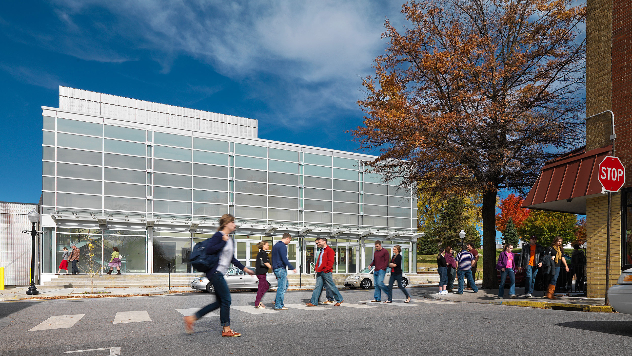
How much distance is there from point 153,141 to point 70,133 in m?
4.86

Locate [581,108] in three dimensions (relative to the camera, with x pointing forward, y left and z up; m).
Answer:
(17.33, -10.16, 2.64)

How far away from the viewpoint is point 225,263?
22.1 ft

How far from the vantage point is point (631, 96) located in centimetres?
1188

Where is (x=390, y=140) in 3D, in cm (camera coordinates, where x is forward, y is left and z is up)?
(1853, -305, 153)

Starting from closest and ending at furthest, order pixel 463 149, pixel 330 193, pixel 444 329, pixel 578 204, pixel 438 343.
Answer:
pixel 438 343
pixel 444 329
pixel 578 204
pixel 463 149
pixel 330 193

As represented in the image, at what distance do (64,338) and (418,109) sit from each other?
1484cm

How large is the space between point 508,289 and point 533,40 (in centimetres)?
969

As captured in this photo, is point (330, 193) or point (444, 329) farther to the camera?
point (330, 193)

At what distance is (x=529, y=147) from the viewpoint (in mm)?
17266

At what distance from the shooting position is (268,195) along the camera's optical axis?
33.3m

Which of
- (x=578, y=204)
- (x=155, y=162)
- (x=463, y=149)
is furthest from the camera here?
(x=155, y=162)

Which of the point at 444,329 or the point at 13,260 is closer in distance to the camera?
the point at 444,329

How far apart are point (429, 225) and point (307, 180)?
27.8 meters

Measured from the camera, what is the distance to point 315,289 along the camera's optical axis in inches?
452

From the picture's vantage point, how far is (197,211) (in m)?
30.8

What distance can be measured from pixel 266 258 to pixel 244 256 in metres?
21.2

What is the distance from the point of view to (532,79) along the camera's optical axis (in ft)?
58.3

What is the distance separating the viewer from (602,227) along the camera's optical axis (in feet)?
40.3

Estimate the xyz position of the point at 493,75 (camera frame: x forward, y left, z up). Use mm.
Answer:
(16594, -6508, 3767)

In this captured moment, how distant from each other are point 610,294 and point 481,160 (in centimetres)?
1005

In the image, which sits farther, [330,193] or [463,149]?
[330,193]

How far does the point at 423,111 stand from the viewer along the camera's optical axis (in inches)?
712
